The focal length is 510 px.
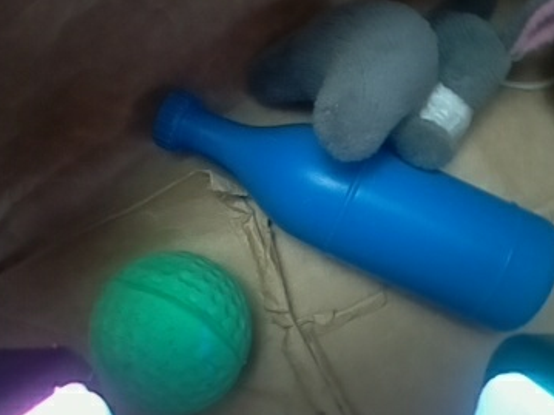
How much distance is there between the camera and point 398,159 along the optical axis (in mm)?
137

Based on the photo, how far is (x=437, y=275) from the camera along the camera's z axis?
0.13 metres

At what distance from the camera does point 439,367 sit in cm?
15.5

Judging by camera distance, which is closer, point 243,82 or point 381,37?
point 381,37

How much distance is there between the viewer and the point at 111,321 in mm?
129

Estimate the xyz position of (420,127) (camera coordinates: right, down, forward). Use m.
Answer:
(0.037, -0.021, 0.132)

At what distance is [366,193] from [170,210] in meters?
0.07

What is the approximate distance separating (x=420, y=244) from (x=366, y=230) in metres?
0.01

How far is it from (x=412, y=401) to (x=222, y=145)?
9.6cm

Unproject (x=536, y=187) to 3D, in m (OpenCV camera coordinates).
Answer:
(0.086, -0.007, 0.166)

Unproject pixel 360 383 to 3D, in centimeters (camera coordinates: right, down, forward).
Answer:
(2.6, 5.4, 15.6)

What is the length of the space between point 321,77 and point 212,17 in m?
0.04

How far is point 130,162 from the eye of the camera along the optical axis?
0.16 meters

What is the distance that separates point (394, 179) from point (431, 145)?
0.01 meters

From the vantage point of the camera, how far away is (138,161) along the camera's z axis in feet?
0.54

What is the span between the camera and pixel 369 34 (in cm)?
11.9

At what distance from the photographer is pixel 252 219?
16.3cm

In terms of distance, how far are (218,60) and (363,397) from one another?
11.2 centimetres

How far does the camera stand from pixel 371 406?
0.506ft
